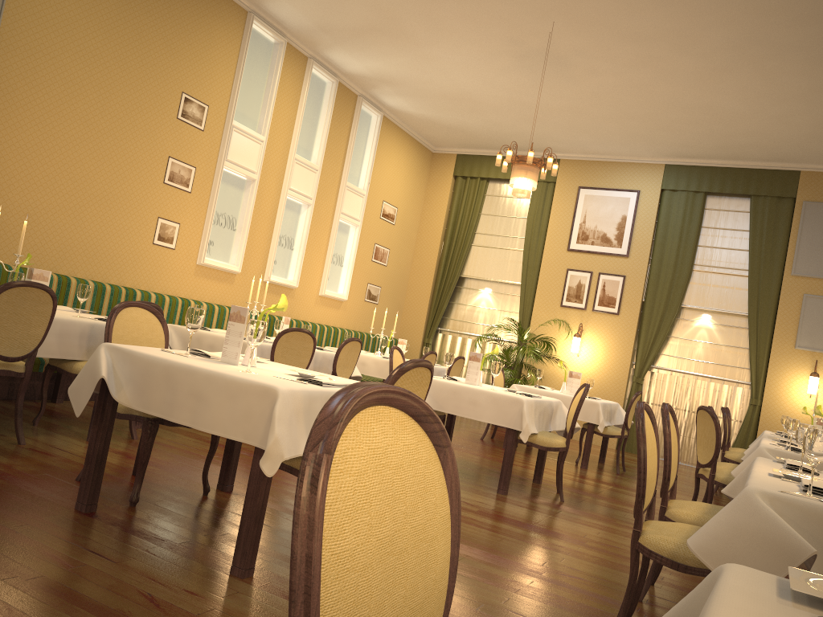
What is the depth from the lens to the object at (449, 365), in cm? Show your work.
Opposite edges: (448, 351), (448, 375)
Real size parallel to the image plane ≈ 20.5 cm
Apparent size = 375 - 351 = 24 px
Focal length ≈ 710 px
Distance = focal length × real size / apparent size = 710 × 20.5 / 24 = 606.5 cm
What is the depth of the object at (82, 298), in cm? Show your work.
Opposite edges: (79, 283), (79, 317)
Real size parallel to the image plane ≈ 22.8 cm
Apparent size = 317 - 283 = 34 px
Distance = focal length × real size / apparent size = 710 × 22.8 / 34 = 476.1 cm
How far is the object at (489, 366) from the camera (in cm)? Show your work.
Opposite edges: (495, 343), (487, 383)
Real size parallel to the image plane ≈ 35.5 cm
Apparent size = √((495 - 487)² + (383 - 343)²) = 41 px
Distance = focal length × real size / apparent size = 710 × 35.5 / 41 = 614.8 cm
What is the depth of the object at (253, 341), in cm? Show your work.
Opposite edges: (258, 319), (248, 372)
Real size parallel to the image plane ≈ 23.0 cm
Apparent size = √((258 - 248)² + (372 - 319)²) = 54 px
Distance = focal length × real size / apparent size = 710 × 23.0 / 54 = 302.4 cm
